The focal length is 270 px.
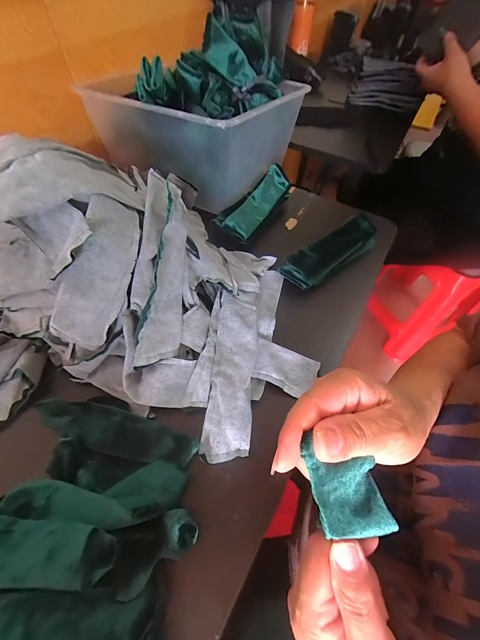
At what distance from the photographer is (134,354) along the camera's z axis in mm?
278

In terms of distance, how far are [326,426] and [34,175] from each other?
295 mm

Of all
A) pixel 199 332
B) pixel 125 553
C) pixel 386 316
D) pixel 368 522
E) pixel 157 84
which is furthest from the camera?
pixel 386 316

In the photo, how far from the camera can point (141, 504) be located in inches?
9.23

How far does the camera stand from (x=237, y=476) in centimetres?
26.7

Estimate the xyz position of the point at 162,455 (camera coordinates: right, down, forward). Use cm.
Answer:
(-7.6, 13.3, 26.8)

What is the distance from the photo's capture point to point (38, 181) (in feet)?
0.744

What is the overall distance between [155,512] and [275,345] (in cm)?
20.8

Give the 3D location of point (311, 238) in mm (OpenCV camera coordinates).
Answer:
(168, -191, 641)

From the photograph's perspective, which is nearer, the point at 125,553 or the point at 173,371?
the point at 125,553

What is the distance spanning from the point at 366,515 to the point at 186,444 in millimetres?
167

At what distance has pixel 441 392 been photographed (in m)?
0.235

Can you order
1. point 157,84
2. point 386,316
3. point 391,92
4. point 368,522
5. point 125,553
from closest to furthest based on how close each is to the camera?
1. point 368,522
2. point 125,553
3. point 157,84
4. point 391,92
5. point 386,316

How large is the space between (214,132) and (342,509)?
17.08 inches

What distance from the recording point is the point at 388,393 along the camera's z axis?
0.178 m

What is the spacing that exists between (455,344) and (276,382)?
0.640 feet

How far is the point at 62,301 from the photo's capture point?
0.799 feet

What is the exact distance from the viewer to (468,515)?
0.606 ft

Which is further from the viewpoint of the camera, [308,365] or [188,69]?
[188,69]

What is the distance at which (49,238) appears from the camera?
0.249 metres

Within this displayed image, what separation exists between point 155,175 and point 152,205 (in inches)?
1.95

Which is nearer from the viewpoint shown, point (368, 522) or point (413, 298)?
point (368, 522)

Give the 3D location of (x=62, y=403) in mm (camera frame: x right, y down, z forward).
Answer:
(-184, 86, 282)
